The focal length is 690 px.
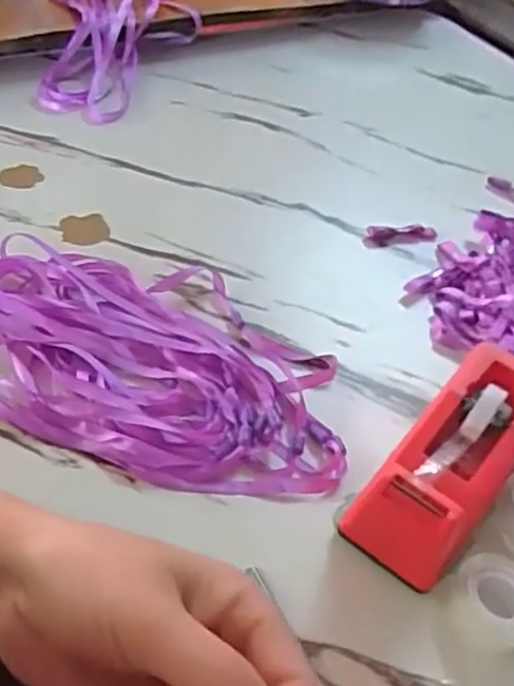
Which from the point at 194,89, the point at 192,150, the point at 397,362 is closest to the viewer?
the point at 397,362

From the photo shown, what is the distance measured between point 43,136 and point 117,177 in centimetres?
11.0

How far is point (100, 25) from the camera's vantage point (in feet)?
2.71

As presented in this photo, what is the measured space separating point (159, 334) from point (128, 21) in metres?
0.50

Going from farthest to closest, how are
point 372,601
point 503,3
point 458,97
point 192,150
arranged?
point 503,3 → point 458,97 → point 192,150 → point 372,601

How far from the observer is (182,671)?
19.2 cm

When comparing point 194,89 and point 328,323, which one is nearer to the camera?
point 328,323

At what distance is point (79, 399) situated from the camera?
44.9 cm

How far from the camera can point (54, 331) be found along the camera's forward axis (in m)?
0.49

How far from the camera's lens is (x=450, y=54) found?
96.7 centimetres

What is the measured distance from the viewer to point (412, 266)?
25.08 inches

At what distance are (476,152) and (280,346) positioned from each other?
21.66 inches

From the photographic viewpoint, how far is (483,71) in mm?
945

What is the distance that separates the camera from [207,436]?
454 mm

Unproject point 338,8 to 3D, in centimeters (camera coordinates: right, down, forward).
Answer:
(10.7, -46.6, 100.8)

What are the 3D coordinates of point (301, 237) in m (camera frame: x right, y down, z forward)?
(0.036, -0.095, 0.644)

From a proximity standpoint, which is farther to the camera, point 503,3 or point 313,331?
point 503,3

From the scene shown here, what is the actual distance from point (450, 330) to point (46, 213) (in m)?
0.36

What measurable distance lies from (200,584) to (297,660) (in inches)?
1.44

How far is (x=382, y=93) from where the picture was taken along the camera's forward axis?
0.92 meters

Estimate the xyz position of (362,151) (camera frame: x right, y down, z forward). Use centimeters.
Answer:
(10.7, -20.4, 76.8)

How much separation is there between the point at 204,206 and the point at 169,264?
0.313 feet
